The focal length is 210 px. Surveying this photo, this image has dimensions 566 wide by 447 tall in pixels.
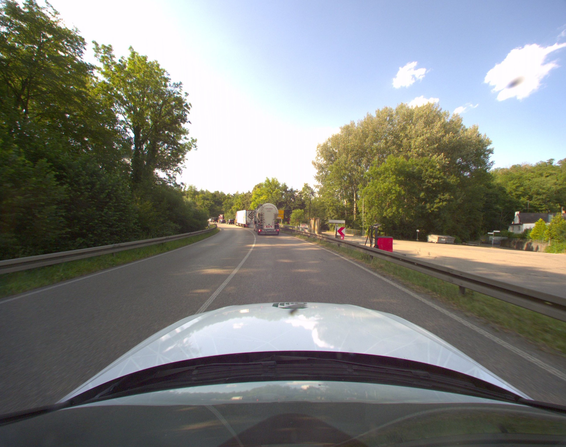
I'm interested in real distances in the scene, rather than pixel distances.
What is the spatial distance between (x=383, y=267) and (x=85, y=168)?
13029 millimetres

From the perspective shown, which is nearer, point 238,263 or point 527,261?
point 238,263

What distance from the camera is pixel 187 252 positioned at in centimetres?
1110

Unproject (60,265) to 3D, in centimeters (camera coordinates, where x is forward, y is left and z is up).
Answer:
(710, 760, -144)

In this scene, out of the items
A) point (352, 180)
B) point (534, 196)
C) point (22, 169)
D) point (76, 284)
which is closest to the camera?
point (76, 284)

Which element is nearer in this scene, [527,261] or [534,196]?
[527,261]

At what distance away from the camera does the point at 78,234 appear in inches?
379

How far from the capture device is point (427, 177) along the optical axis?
36470 millimetres

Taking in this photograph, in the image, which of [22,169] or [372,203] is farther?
[372,203]

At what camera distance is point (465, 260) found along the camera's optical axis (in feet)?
44.8

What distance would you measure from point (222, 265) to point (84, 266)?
13.5 feet

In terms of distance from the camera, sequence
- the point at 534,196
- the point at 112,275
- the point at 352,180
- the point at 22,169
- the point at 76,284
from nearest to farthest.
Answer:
1. the point at 76,284
2. the point at 112,275
3. the point at 22,169
4. the point at 352,180
5. the point at 534,196

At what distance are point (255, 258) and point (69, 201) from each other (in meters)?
7.47

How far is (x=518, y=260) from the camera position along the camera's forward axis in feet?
49.5

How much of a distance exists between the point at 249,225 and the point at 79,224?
125ft

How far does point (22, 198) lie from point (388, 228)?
1654 inches

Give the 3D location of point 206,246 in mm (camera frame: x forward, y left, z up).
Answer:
(13770, 5255, -1533)

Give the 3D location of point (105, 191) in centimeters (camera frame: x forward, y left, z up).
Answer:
(996, 852, 145)

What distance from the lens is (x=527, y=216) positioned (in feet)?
222

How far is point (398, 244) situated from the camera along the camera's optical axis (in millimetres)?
25042

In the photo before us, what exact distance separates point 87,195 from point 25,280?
16.1 ft

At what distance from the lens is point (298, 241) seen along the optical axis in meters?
16.8

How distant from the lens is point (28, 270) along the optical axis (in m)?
5.34
